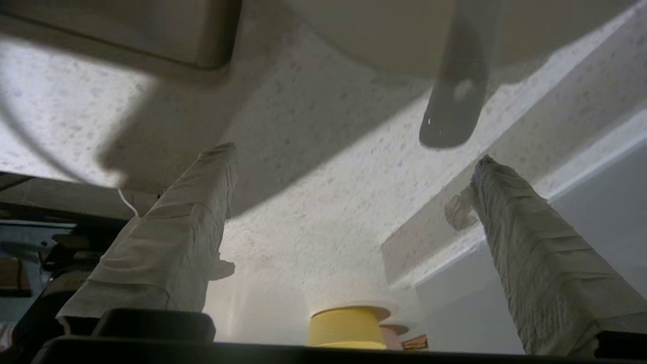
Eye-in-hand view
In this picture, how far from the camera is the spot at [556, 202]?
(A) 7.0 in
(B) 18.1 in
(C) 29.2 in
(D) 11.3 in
(A)
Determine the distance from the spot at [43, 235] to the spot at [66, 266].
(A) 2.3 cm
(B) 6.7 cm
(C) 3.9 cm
(C)
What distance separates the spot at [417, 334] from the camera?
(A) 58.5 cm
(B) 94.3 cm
(A)
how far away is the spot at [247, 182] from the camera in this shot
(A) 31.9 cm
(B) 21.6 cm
(B)
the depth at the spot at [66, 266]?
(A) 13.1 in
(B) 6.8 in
(A)
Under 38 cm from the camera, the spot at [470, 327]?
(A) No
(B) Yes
(B)
